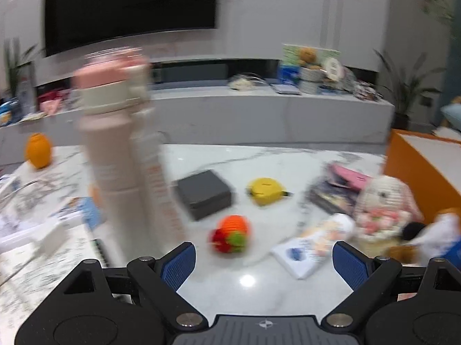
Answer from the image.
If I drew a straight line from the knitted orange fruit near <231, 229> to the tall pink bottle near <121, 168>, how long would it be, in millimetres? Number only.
151
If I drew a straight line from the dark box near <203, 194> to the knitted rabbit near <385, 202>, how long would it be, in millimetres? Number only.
248
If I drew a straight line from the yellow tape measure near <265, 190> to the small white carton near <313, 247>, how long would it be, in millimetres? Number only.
122
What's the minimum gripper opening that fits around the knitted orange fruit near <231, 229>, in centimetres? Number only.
4.6
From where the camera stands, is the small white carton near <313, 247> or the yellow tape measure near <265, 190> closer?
small white carton
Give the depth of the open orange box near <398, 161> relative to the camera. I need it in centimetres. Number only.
42.4
